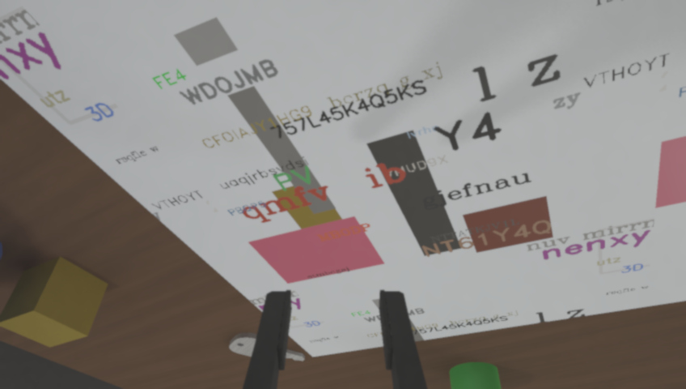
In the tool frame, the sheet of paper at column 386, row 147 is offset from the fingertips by 1 inch to the right, 1 inch up and 2 inches forward.
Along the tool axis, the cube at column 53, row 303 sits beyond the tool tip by 3 inches.
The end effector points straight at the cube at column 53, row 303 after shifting 5 inches to the left and 2 inches down.
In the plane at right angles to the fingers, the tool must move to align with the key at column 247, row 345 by 2 inches to the left and 5 inches down.
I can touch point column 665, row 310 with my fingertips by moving 6 inches to the right, 3 inches down and 4 inches forward.
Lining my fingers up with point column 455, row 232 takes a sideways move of 2 inches to the right.
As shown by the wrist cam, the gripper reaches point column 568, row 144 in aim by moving up.
